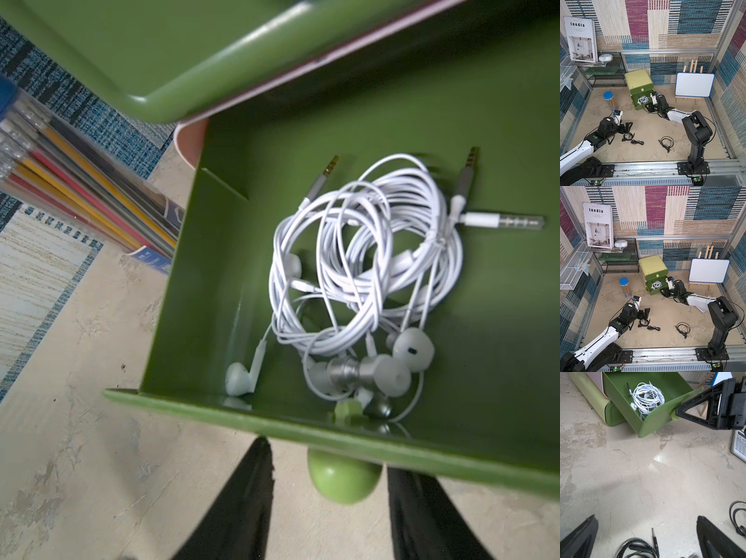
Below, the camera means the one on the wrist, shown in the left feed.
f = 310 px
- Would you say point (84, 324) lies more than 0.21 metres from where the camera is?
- yes
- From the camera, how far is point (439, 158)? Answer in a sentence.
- The estimated depth of point (439, 158) from the camera is 0.131 metres.
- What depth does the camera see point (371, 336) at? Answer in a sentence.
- The camera's distance to point (371, 336) comes out to 0.129 metres.
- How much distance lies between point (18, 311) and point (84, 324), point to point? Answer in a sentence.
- The distance of point (18, 311) from point (84, 324) is about 0.176 metres.
